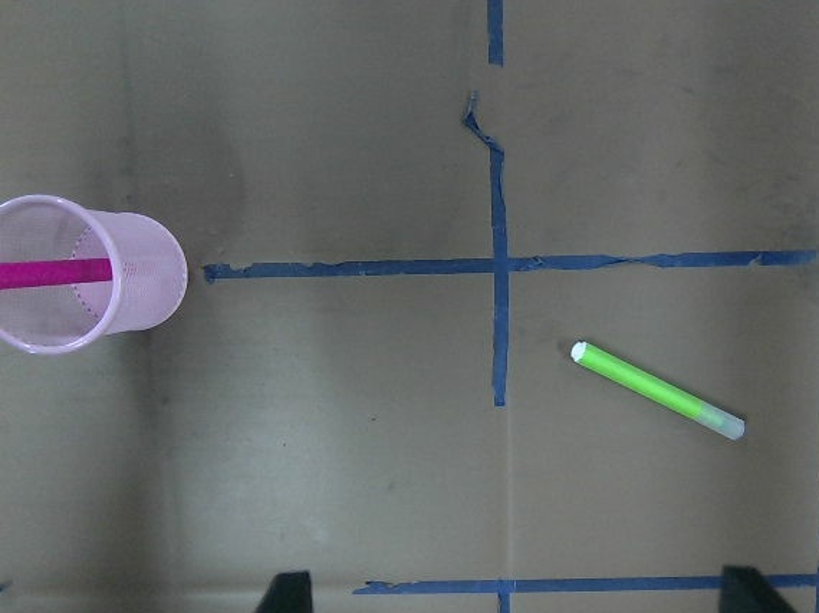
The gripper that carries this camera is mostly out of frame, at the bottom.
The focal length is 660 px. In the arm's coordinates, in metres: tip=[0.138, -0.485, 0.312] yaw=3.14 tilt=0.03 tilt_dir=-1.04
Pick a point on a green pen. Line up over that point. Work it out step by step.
Green pen: at (589, 356)
Where the gripper would land: (488, 395)
Offset right in the image ≈ 0.071 m
Offset up in the image ≈ 0.028 m
Image right, in the arm's axes = (cos(yaw), sin(yaw)) = (cos(3.14), sin(3.14)) = (-1.000, 0.002)
Image up, in the arm's axes = (-sin(yaw), cos(yaw)) = (-0.002, -1.000)
Move = offset right × image right + offset up × image up = 0.071 × (-1.000, 0.002) + 0.028 × (-0.002, -1.000) = (-0.071, -0.028) m
Target = tip + move = (0.138, -0.485) + (-0.071, -0.028) = (0.067, -0.513) m
Distance to move = √((-0.071)² + (-0.028)²) = 0.076 m
Lined up before moving (within 0.02 m)? 0.076 ≥ 0.02, so no
